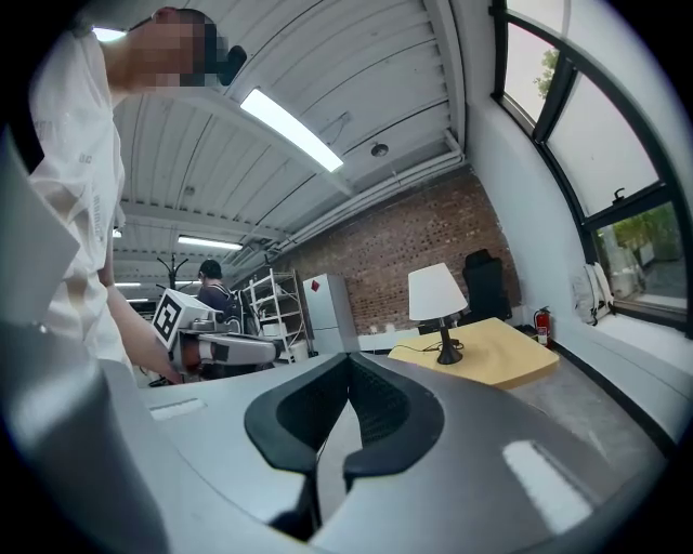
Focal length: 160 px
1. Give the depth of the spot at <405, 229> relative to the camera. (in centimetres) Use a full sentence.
Measured from the camera, the spot at <405, 229> is 245.7 cm away.
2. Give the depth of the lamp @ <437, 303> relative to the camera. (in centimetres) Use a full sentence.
Measured from the camera, the lamp @ <437, 303> is 48.2 cm away.
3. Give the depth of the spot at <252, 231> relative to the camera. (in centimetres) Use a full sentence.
Measured from the camera, the spot at <252, 231> is 285.1 cm away.
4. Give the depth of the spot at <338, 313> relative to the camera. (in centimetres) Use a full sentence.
Measured from the camera, the spot at <338, 313> is 248.3 cm away.
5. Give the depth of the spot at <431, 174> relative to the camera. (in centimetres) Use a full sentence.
Measured from the camera, the spot at <431, 174> is 211.1 cm away.
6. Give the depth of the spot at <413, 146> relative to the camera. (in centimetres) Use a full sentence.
Measured from the camera, the spot at <413, 146> is 195.8 cm away.
